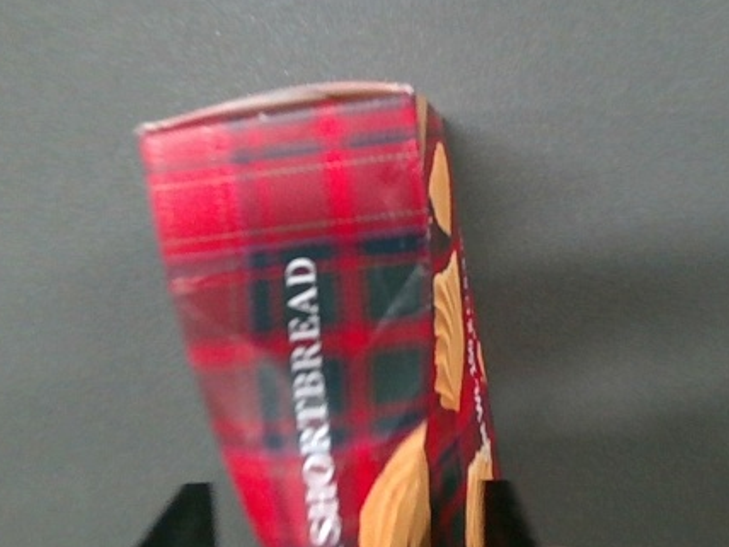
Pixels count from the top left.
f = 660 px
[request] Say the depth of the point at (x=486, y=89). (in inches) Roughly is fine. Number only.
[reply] 7
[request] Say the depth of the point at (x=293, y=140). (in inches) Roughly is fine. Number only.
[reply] 4
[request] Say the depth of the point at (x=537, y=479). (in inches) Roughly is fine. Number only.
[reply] 8
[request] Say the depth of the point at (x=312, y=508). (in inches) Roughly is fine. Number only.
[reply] 4
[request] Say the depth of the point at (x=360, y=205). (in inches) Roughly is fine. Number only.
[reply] 4
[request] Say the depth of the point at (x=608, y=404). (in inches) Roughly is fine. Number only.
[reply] 8
